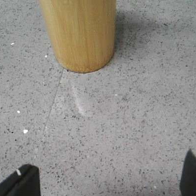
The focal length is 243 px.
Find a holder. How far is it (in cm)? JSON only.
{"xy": [80, 32], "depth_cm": 25.1}
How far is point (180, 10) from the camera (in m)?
0.360
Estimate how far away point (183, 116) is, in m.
0.281
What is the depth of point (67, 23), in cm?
24.1
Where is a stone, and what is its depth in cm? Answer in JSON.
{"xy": [49, 119], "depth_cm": 28.2}
